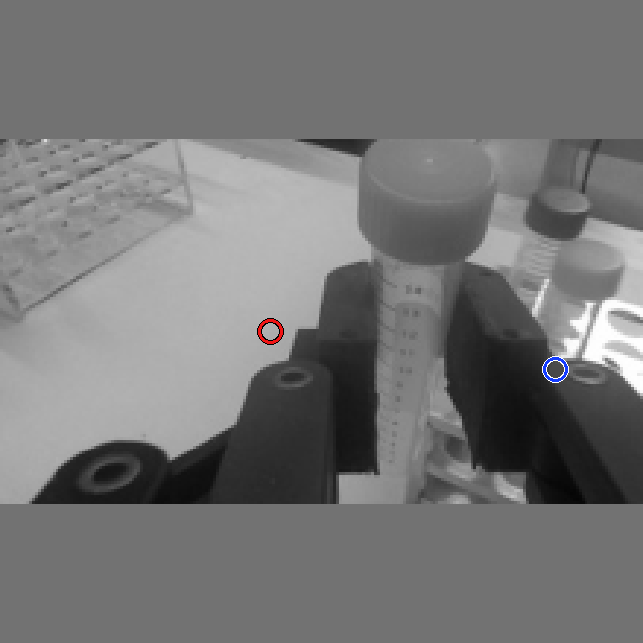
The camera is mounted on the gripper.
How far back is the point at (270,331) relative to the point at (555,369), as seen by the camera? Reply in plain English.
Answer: Along the optical axis, the point at (270,331) is offset behind the point at (555,369) by 0.236 m.
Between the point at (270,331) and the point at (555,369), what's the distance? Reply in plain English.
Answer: The Euclidean distance from the point at (270,331) to the point at (555,369) measures 0.246 m.
